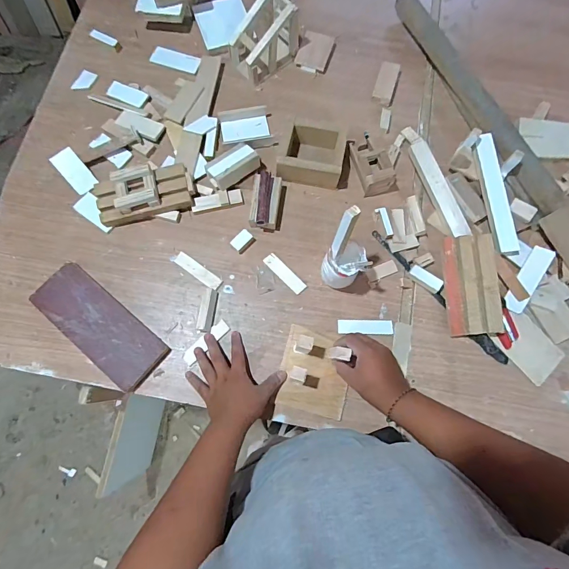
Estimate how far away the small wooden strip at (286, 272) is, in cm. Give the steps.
Edge pixels: (266, 256), (302, 291)
Physical span ≈ 9.1 cm
Span in the image = √((302 − 266)² + (291 − 256)²) = 50 px
Focal length ≈ 360 px
Depth = focal length × physical span ÷ span in the image = 360 × 9.1 ÷ 50 = 65.5 cm
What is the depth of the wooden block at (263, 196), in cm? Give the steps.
Edge pixels: (269, 172), (262, 228)
Physical span ≈ 10.4 cm
Span in the image = √((269 − 262)² + (228 − 172)²) = 56 px
Depth = focal length × physical span ÷ span in the image = 360 × 10.4 ÷ 56 = 66.9 cm
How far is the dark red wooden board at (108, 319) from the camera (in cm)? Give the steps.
Edge pixels: (49, 277), (151, 373)
Physical span ≈ 23.5 cm
Span in the image = √((151 − 49)² + (373 − 277)²) = 140 px
Depth = focal length × physical span ÷ span in the image = 360 × 23.5 ÷ 140 = 60.4 cm
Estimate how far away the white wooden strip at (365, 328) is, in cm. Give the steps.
Edge pixels: (337, 326), (393, 328)
Physical span ≈ 9.8 cm
Span in the image = √((393 − 337)² + (328 − 326)²) = 56 px
Depth = focal length × physical span ÷ span in the image = 360 × 9.8 ÷ 56 = 63.0 cm
